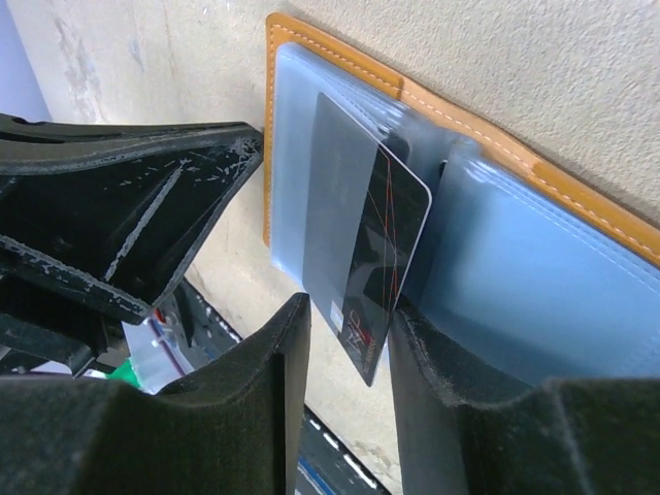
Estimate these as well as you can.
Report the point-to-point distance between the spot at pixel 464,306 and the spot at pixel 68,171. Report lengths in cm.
Roughly 12.4 cm.

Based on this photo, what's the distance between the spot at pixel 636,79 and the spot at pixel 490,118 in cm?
Around 3.2 cm.

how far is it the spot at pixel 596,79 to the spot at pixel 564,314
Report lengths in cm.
Estimated: 5.0 cm.

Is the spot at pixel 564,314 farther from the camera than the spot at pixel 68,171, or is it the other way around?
The spot at pixel 68,171 is the farther one.

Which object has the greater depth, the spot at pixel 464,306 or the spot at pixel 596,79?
The spot at pixel 464,306 is the more distant one.

